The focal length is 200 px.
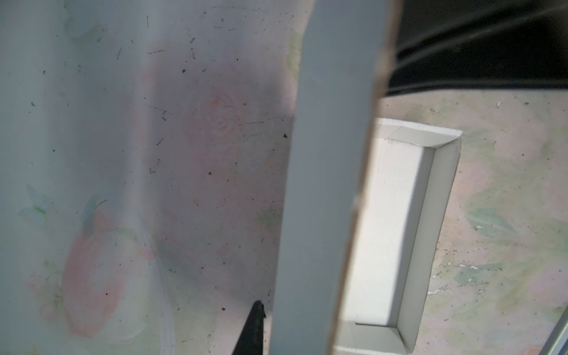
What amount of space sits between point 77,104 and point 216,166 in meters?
0.158

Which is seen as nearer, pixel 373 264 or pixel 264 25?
pixel 264 25

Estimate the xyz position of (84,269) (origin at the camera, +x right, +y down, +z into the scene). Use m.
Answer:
(-0.235, 0.086, 0.243)

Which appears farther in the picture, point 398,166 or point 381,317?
point 381,317

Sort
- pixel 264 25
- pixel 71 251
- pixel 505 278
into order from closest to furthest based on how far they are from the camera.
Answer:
pixel 264 25 → pixel 505 278 → pixel 71 251

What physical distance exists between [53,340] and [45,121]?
0.268 m

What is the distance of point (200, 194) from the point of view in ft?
0.715

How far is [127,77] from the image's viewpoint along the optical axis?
202 mm

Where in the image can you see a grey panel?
(326, 184)

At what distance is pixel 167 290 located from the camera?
0.241m

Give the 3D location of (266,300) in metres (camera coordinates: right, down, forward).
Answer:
(-0.011, 0.116, 0.234)

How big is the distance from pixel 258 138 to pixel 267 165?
0.087 feet

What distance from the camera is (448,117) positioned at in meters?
0.188

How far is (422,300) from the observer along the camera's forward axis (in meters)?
0.205

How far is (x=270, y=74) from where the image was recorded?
0.192 meters

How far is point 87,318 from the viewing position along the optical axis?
0.256 m

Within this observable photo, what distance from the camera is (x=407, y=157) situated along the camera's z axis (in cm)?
19.6

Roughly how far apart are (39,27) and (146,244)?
22.8cm
